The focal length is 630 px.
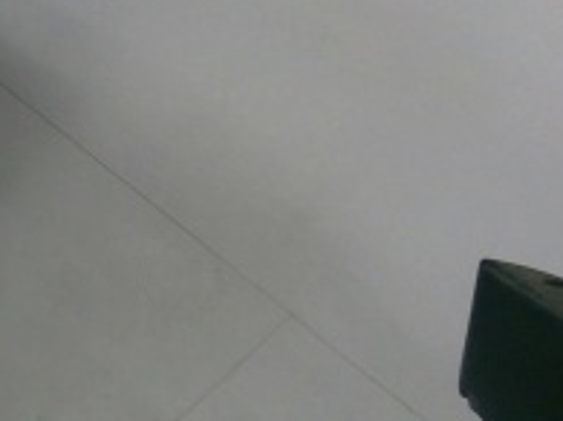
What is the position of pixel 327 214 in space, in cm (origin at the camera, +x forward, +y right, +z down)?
(22.1, 1.5, 0.2)

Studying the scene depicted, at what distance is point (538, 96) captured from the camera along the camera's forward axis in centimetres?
28.7

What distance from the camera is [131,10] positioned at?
27.8 centimetres

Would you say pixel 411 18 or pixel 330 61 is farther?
pixel 411 18

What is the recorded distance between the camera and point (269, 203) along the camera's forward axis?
21.9cm

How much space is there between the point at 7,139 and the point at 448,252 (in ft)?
0.515

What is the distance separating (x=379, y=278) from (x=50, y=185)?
0.113 meters

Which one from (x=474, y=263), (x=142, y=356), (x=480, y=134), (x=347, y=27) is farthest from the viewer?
(x=347, y=27)

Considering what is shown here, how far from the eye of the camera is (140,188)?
0.694 feet

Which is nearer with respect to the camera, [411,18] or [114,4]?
[114,4]

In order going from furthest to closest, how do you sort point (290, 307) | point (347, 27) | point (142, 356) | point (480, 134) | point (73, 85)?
point (347, 27), point (480, 134), point (73, 85), point (290, 307), point (142, 356)

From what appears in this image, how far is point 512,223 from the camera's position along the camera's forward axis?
0.235 m

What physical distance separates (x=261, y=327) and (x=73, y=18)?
6.51 inches

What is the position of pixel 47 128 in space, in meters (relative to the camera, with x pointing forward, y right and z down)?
(0.221, -0.085, -0.030)

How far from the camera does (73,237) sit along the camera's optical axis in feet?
0.632

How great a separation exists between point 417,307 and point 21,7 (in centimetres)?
20.5

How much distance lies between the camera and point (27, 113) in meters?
0.224

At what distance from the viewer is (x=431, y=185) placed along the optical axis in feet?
0.787

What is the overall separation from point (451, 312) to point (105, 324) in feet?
0.348

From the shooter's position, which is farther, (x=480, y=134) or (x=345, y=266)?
(x=480, y=134)

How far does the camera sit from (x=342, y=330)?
7.55 inches

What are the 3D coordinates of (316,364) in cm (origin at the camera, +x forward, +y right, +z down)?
(18.2, 0.9, 4.4)

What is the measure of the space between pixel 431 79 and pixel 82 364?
19.1 centimetres
